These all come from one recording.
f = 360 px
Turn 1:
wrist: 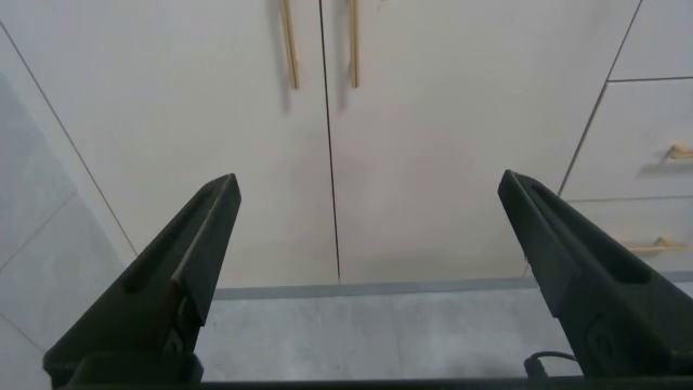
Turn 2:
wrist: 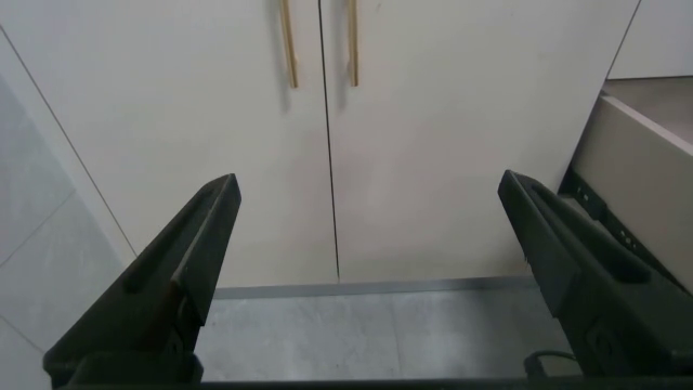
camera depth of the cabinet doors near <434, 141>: 55.0 centimeters
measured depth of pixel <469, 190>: 61.2 centimeters
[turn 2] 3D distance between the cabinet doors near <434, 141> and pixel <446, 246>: 24.4 centimeters
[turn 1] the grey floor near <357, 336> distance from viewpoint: 78.2 centimeters
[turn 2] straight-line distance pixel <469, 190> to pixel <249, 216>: 39.0 centimeters
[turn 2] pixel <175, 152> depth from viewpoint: 55.0 centimeters
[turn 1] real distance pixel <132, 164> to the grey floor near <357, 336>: 56.0 centimeters
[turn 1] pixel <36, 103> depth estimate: 50.1 centimeters
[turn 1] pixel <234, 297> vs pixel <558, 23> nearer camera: pixel <558, 23>
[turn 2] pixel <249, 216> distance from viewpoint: 63.5 centimeters
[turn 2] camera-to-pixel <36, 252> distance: 51.7 centimeters
